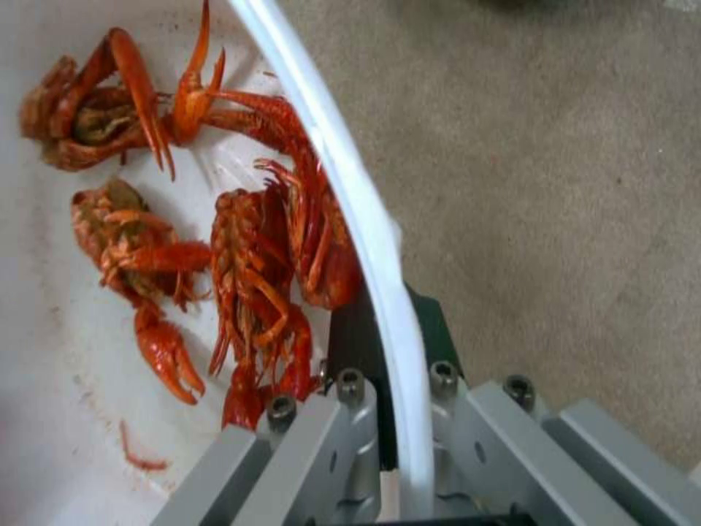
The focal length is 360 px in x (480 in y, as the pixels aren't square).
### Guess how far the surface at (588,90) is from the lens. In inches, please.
22.8

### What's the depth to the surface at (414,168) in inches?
27.6

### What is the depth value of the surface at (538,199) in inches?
24.9

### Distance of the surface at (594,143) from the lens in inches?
23.4

